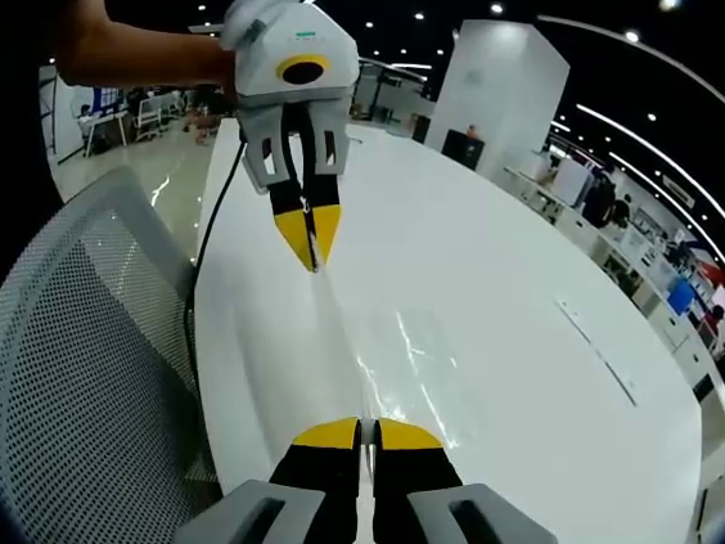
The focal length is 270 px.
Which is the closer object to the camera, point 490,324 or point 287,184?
point 287,184

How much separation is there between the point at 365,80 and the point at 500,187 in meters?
4.231

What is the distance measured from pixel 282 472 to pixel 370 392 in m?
0.182

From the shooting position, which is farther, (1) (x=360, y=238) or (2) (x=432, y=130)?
(2) (x=432, y=130)

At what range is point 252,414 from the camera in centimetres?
18.5

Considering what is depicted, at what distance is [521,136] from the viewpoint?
2.173 metres

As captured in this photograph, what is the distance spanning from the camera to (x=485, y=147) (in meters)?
2.233

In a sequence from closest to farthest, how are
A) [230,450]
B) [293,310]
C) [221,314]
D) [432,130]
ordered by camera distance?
1. [230,450]
2. [221,314]
3. [293,310]
4. [432,130]

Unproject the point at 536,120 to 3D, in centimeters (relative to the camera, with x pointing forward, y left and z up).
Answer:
(210.0, -180.4, 162.1)

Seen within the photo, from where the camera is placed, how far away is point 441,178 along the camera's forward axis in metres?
0.938

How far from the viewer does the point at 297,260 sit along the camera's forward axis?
35.5cm

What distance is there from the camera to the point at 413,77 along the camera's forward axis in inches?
169.20

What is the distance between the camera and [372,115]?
4.964m

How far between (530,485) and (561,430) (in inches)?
3.73

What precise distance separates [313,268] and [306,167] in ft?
0.249

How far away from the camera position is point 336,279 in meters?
0.343

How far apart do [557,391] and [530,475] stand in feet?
0.453

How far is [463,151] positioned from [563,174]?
0.944 m

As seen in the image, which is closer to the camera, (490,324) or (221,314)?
(221,314)

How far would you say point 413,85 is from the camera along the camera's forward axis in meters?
4.284

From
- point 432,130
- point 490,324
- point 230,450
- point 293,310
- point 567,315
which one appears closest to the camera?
point 230,450

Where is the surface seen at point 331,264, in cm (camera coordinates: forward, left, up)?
(36.7, 4.2, 1.0)

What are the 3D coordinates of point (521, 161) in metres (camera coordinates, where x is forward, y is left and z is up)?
(2.272, -1.600, 1.147)
